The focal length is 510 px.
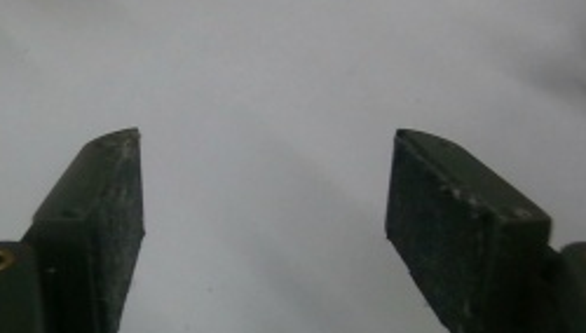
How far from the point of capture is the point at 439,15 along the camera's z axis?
0.696ft

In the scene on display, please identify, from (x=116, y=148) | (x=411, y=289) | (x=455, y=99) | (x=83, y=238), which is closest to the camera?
(x=83, y=238)

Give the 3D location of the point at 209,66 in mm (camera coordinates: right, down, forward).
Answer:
(-35, -42, 208)

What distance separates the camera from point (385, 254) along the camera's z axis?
0.17 metres

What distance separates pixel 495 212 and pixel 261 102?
132mm

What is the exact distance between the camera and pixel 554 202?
0.17m

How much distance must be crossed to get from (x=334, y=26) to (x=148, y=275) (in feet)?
0.41

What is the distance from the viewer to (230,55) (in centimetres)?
21.0

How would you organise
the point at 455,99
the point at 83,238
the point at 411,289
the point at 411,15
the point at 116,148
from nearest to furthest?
the point at 83,238
the point at 116,148
the point at 411,289
the point at 455,99
the point at 411,15

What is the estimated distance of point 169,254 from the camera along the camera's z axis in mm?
170

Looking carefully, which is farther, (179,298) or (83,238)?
(179,298)

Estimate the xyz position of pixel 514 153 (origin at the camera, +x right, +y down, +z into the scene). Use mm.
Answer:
(73, -5, 180)

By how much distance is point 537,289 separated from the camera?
0.08 meters

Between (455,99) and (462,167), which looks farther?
(455,99)

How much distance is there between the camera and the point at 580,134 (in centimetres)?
18.2

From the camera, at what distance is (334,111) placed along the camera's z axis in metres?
0.19

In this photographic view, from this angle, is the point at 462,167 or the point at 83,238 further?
the point at 462,167

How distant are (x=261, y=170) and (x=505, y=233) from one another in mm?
116

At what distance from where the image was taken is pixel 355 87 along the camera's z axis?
0.20 meters

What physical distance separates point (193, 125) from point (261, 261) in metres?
0.06

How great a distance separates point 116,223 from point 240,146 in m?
0.11

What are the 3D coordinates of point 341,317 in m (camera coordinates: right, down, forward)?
(0.014, 0.045, 0.157)
